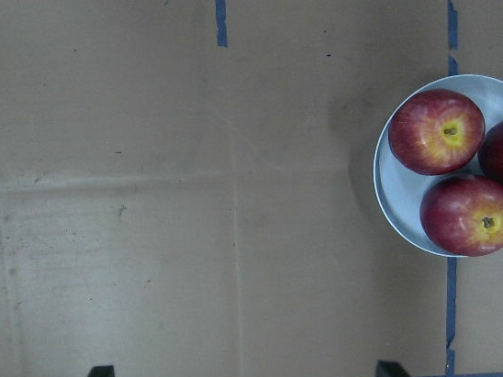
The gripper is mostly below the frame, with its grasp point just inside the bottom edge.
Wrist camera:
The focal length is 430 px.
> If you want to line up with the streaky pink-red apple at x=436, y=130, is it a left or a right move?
The lateral correction needed for the streaky pink-red apple at x=436, y=130 is to the right.
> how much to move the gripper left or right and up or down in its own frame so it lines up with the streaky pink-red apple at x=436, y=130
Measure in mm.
Aligning the claw with the streaky pink-red apple at x=436, y=130 in gripper coordinates takes 183 mm right and 115 mm up.
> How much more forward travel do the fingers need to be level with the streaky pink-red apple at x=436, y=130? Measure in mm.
Along the tool axis, the streaky pink-red apple at x=436, y=130 sits beyond the tool tip by 226 mm.
